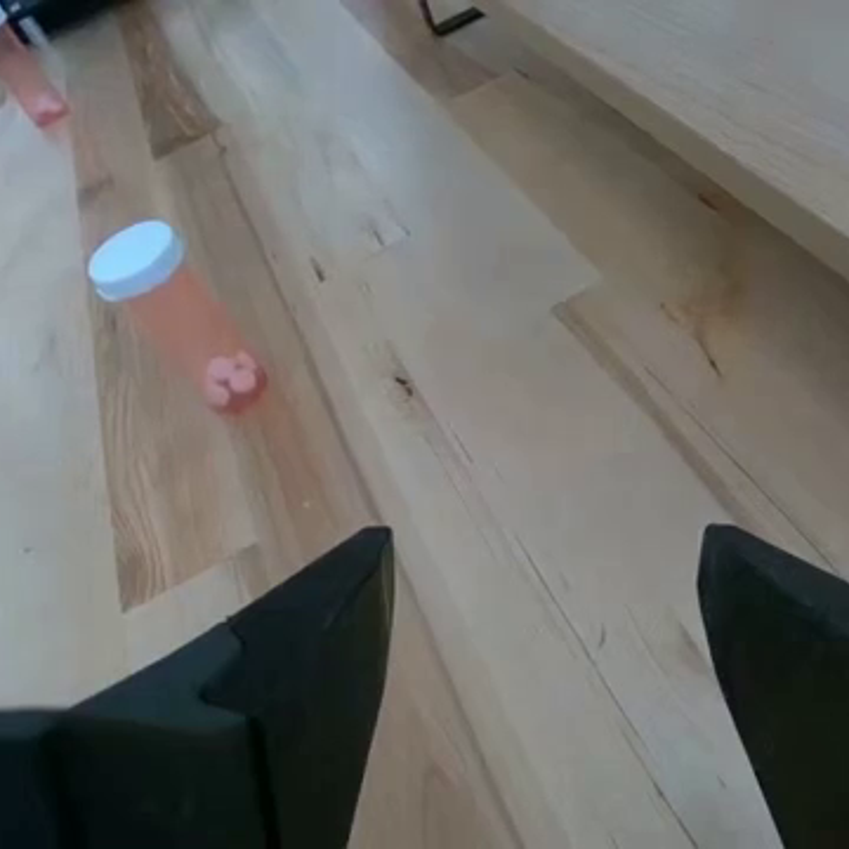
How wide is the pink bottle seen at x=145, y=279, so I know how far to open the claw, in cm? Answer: around 2.5 cm
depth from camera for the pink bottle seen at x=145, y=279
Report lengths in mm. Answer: around 216 mm
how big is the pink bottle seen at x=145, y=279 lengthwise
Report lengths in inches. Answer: around 2.6 in
